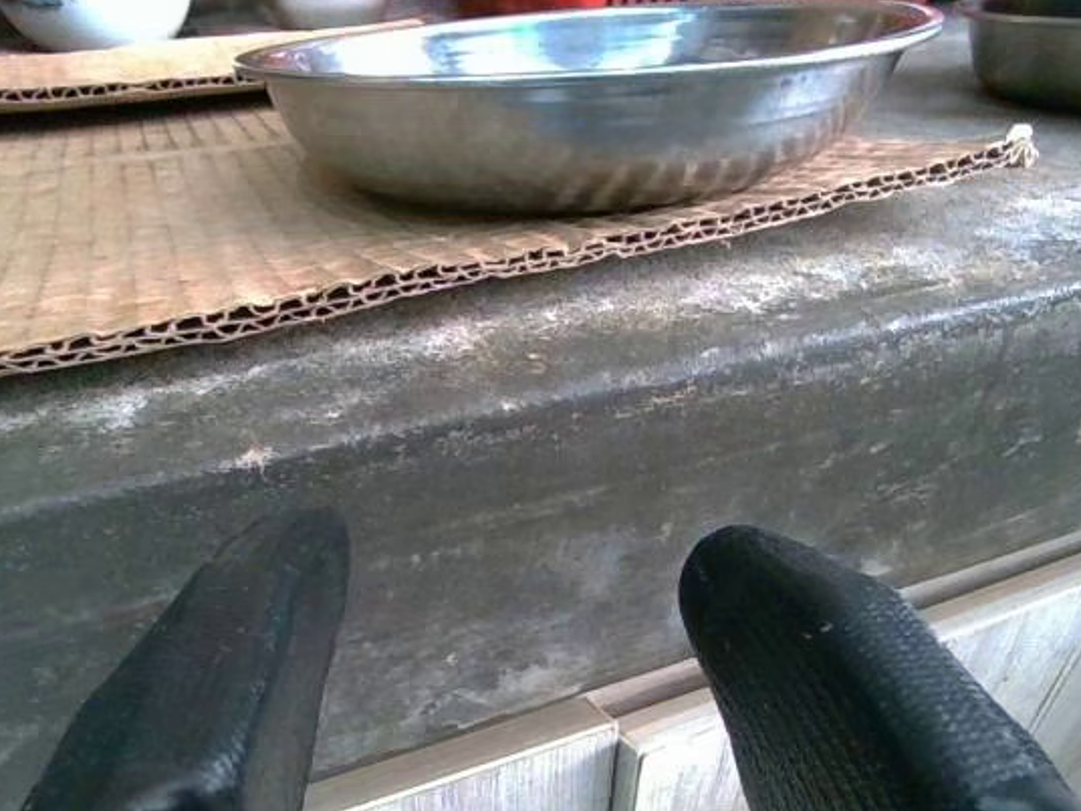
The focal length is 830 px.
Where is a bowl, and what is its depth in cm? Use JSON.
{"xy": [589, 101], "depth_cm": 14.8}
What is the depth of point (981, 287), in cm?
16.1
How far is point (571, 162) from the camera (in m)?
0.160
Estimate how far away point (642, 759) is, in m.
0.201
